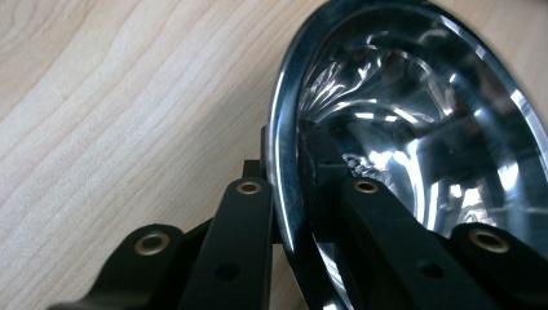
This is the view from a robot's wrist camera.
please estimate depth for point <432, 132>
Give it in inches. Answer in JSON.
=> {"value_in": 6.0}
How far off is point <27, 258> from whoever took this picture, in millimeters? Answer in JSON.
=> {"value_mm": 103}
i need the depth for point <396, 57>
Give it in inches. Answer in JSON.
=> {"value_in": 5.4}
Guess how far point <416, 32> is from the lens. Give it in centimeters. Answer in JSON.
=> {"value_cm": 12.7}
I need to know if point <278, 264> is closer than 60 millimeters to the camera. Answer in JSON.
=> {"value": false}
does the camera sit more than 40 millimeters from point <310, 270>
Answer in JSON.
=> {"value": true}
